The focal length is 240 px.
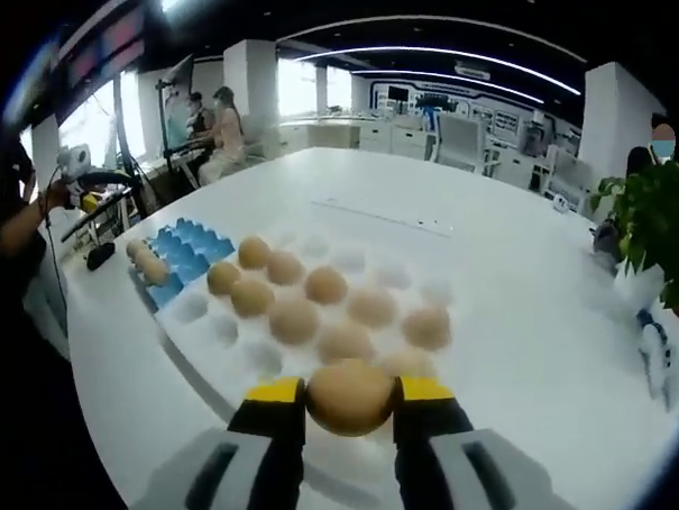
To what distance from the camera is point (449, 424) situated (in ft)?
0.184

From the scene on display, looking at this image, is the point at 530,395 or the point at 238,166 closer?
the point at 530,395

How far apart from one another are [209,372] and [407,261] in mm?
278

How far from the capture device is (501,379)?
16.3 cm

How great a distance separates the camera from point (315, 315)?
198mm

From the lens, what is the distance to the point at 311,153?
0.981m

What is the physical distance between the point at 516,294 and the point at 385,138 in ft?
8.482

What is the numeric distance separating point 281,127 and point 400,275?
11.480 feet

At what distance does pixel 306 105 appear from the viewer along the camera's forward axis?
538.3 centimetres

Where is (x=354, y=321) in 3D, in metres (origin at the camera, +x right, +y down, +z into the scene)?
(0.012, 0.057, 0.195)

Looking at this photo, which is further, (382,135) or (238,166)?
(382,135)

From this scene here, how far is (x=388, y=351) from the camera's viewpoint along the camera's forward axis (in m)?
0.172

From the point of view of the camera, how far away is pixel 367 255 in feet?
0.938

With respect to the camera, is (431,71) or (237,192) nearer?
(237,192)

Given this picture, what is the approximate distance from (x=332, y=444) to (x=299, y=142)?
133.02 inches

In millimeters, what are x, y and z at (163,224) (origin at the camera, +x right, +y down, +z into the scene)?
(-442, -83, 468)

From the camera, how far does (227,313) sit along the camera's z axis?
0.209m

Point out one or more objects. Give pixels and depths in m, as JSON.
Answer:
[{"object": "blue egg tray", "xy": [181, 251], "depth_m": 0.305}, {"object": "white tray", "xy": [195, 347], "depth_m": 0.176}]
